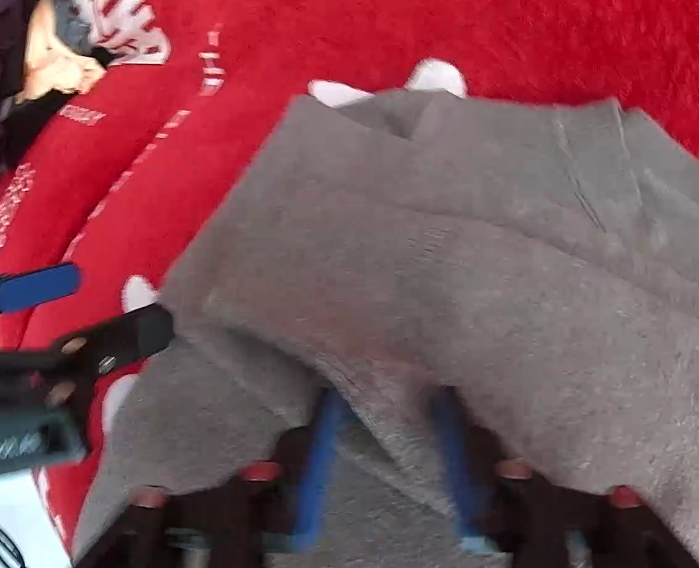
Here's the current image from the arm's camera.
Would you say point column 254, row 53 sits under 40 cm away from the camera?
yes

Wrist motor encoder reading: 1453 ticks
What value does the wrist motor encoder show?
1453 ticks

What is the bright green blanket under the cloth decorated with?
The blanket is red rather than green, and it has white markings on it.

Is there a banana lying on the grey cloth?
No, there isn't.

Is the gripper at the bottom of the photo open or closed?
The gripper is open, with a gap between its two blue-tipped fingers.

